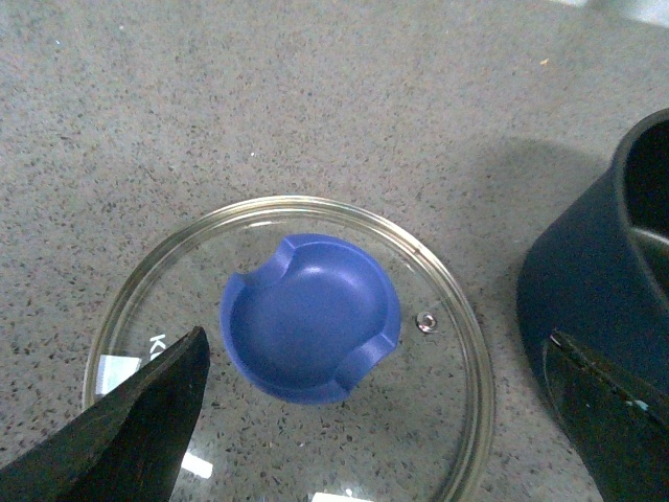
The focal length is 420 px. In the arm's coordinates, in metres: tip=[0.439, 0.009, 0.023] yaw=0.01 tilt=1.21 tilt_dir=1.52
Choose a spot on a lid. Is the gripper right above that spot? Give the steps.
Lid: at (410, 434)
Going straight down, the gripper lands at: (344, 390)
Offset right in the picture ~ 0.040 m
Offset up in the picture ~ 0.005 m (measured in the arm's xy plane; from this camera angle, the point appears below the landing spot)
Picture right, in the arm's axes = (cos(yaw), sin(yaw)) = (cos(0.01), sin(0.01)) = (1.000, 0.010)
Picture up, in the arm's axes = (-sin(yaw), cos(yaw)) = (-0.010, 1.000)
Move = offset right * picture right + offset up * picture up = 0.040 * (1.000, 0.010) + 0.005 * (-0.010, 1.000) = (0.040, 0.005) m
Goal = tip + move = (0.439, 0.009) + (0.040, 0.005) = (0.479, 0.014) m
Distance to move = sqrt(0.040**2 + 0.005**2) = 0.040 m
Lined up (within 0.02 m)? 0.040 >= 0.02, so no
